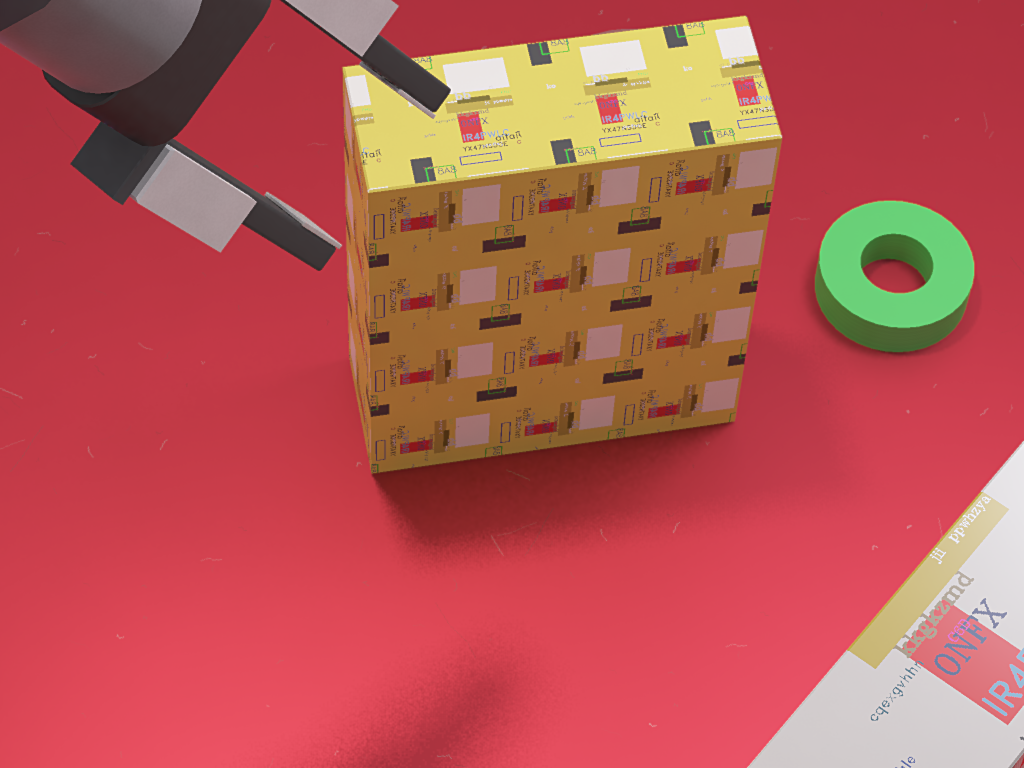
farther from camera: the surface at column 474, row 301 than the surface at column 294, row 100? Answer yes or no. No.
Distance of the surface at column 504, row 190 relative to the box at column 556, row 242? 0.04 m.
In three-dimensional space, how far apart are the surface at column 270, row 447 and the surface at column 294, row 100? 0.19 m.
